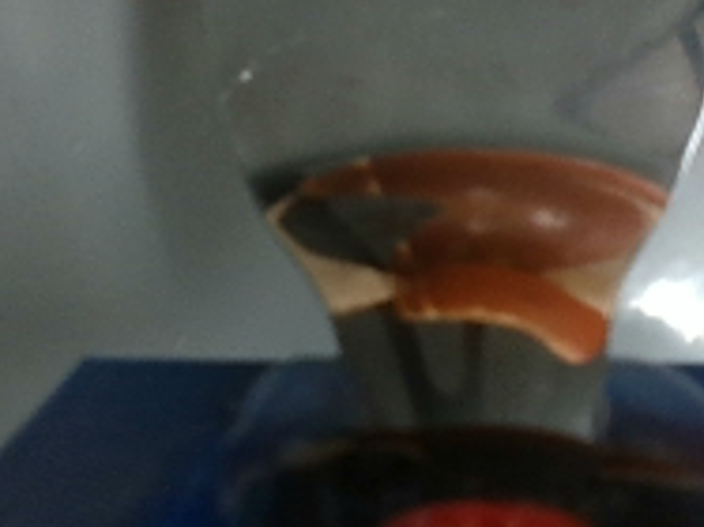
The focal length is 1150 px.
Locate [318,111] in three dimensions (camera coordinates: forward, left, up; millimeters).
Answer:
(99, 3, 13)

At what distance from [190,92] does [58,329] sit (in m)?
0.029

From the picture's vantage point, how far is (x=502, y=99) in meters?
0.096

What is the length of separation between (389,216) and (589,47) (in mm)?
22

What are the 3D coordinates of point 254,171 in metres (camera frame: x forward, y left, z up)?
(0.100, 0.009, 0.008)

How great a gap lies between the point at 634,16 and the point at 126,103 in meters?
0.056

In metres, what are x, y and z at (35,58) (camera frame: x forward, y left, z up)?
(0.126, 0.035, 0.023)

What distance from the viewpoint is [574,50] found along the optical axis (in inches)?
3.81

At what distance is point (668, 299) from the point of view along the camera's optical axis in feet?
0.407

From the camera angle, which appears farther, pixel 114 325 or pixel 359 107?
pixel 114 325

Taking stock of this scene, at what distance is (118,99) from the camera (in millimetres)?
125

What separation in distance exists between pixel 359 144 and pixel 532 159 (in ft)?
0.048

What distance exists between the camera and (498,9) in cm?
9.7

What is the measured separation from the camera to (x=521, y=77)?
97 millimetres

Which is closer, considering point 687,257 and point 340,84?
point 340,84

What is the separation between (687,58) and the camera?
0.098 m

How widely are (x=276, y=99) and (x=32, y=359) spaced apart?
0.043 m

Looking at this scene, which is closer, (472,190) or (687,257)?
(472,190)

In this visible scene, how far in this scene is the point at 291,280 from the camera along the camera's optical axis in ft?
0.402

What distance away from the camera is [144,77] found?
0.410ft
